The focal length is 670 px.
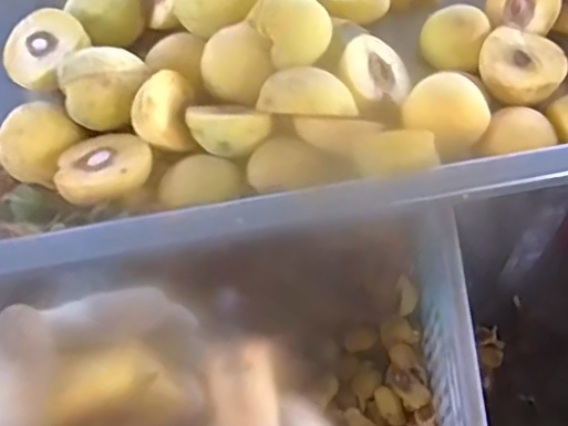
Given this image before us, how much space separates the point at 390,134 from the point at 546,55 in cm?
14.5

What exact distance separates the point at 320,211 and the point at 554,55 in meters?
0.222

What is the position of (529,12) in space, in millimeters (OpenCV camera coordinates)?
(194, -157, 501)

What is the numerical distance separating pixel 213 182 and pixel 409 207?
0.139 metres

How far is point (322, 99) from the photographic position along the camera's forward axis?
454 mm

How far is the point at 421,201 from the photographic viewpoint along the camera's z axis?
41.5cm

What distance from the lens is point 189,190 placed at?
18.38 inches

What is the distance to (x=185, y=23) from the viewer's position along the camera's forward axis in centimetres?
52.7

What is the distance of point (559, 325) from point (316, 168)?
54.4 cm

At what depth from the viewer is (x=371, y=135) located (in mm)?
449

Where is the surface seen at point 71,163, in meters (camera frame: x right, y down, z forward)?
(-0.140, -0.034, 0.474)

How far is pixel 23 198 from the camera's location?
1.539ft

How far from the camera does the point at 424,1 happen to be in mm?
549

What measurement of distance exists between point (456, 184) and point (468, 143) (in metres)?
0.051

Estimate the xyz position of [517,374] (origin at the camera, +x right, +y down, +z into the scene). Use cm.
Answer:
(32.0, 22.0, 87.6)

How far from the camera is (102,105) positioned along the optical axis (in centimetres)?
48.3

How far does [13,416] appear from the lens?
0.900ft
